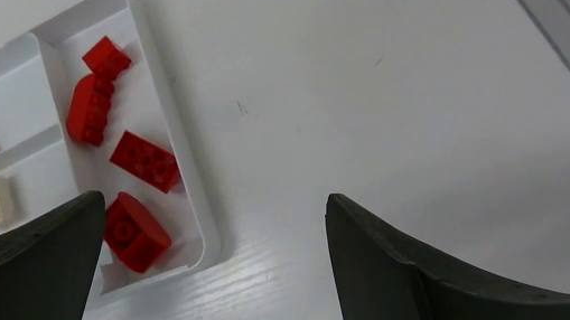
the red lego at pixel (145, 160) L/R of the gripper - left
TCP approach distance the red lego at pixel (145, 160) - 0.153 m
